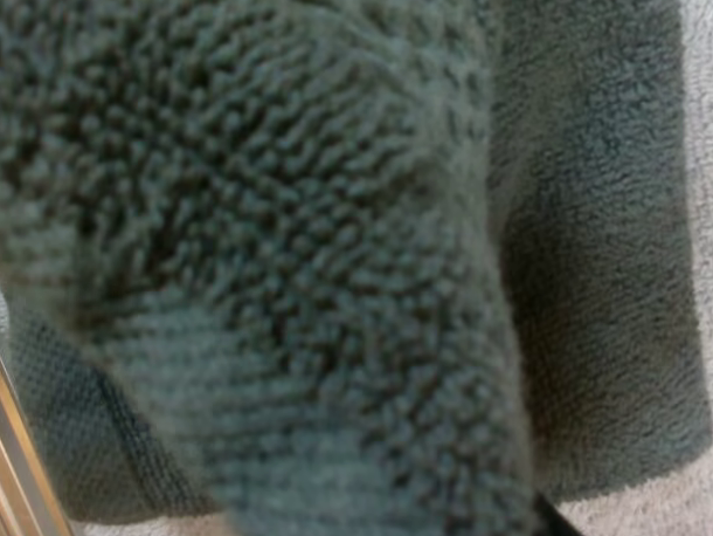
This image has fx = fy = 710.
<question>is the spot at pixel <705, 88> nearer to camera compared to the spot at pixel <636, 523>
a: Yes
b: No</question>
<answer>a</answer>
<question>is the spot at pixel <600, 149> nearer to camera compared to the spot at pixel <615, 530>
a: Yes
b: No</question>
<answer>a</answer>
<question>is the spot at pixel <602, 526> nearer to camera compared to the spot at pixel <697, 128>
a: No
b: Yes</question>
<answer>a</answer>
